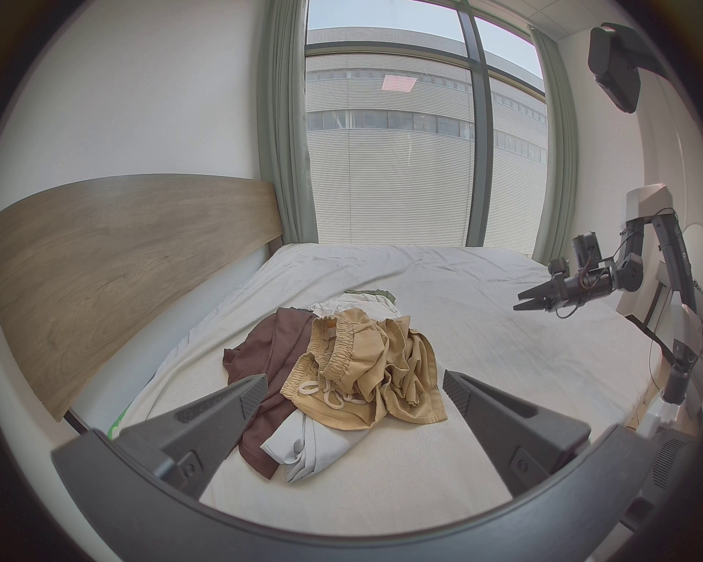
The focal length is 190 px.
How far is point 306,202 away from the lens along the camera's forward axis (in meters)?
1.26

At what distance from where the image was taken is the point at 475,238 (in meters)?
1.42

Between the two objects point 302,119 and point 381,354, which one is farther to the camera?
point 302,119

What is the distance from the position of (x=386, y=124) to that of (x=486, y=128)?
80.1 cm

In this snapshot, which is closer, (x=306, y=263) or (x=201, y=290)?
(x=201, y=290)

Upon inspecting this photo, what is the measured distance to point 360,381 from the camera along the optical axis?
0.28 meters

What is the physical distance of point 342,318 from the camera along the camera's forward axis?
34.5cm

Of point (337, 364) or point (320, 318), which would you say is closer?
point (337, 364)

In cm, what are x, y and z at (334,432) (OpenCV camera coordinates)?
(-2.6, 22.9, 24.0)

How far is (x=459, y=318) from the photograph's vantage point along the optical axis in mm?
550

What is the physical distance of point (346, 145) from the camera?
1.24 metres

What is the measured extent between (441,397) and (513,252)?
5.184 feet

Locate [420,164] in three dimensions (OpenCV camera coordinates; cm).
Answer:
(54.5, -91.8, 129.7)

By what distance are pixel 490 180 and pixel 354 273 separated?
1.36m

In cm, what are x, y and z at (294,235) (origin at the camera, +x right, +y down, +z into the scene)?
(-42.3, -34.7, 136.4)

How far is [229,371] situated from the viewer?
0.33 metres

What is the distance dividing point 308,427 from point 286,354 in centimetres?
16.5

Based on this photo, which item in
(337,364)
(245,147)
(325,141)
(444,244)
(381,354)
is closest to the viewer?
(337,364)

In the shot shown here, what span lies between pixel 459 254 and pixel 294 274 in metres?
1.04

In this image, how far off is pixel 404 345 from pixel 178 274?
67.0 centimetres

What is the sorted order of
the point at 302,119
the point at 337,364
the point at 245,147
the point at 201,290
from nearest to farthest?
the point at 337,364
the point at 201,290
the point at 245,147
the point at 302,119

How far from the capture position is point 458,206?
1.42 m

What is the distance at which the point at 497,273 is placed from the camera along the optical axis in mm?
868
